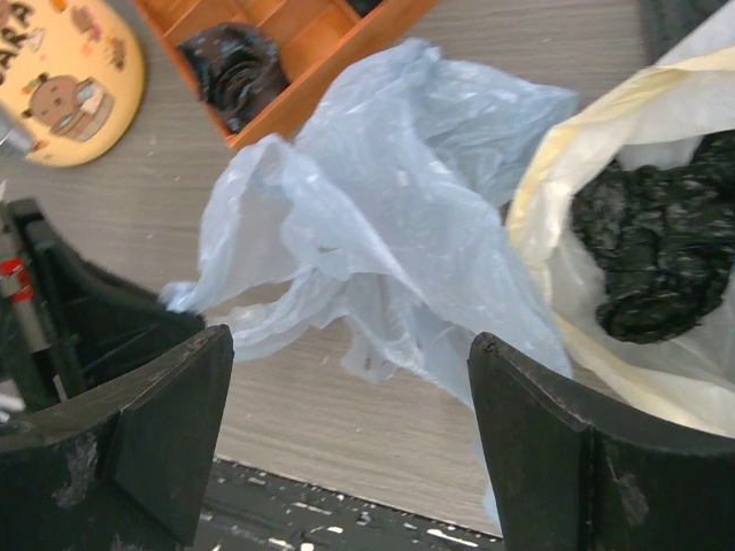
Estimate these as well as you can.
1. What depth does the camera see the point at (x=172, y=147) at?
57.8 cm
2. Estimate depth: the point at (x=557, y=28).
45.5 cm
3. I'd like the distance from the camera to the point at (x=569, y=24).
45.2 cm
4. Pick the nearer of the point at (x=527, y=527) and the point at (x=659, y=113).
The point at (x=527, y=527)
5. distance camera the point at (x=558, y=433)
8.4 cm
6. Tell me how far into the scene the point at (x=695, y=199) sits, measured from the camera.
34.7 cm
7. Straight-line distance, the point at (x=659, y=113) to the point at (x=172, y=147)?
49.3 cm
